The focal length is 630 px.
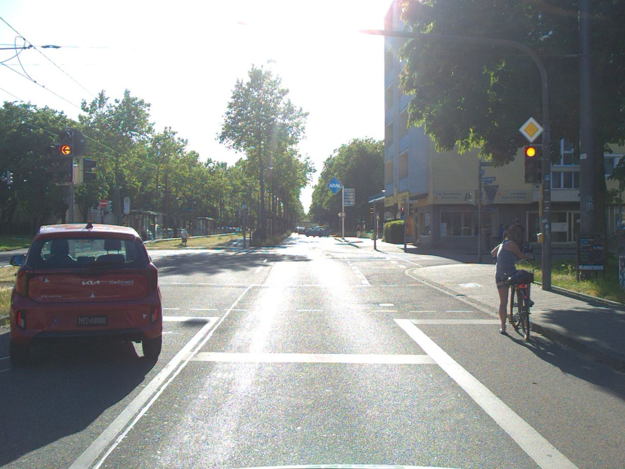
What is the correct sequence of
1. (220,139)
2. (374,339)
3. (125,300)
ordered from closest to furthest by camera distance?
(125,300) < (374,339) < (220,139)

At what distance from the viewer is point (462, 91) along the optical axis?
16359mm

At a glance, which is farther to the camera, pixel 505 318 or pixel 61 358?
pixel 505 318

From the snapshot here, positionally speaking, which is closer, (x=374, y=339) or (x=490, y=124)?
(x=374, y=339)

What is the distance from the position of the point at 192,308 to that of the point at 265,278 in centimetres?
696

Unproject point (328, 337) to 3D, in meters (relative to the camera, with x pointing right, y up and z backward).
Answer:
(0.23, -1.38, -8.92)

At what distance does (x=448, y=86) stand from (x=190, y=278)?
29.0 ft

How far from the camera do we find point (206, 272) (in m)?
20.8

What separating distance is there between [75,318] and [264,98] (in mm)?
47612

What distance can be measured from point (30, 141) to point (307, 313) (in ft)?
216

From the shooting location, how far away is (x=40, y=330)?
653cm

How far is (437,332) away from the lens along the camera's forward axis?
30.8 feet

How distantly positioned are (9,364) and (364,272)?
50.7 feet

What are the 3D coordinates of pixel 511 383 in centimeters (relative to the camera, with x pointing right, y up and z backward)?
(203, -145, -641)

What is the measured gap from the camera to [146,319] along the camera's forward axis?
274 inches

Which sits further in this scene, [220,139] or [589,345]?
[220,139]

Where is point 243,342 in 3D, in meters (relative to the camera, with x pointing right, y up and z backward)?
(-0.91, -1.38, -8.42)

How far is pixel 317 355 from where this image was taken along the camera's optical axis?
7.64 m

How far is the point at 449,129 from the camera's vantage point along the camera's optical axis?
1778 cm

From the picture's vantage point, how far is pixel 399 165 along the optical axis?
163ft

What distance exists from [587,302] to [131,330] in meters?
8.72

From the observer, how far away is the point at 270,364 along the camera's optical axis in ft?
23.3

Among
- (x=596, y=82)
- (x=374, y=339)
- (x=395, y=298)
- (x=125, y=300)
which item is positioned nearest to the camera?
(x=125, y=300)
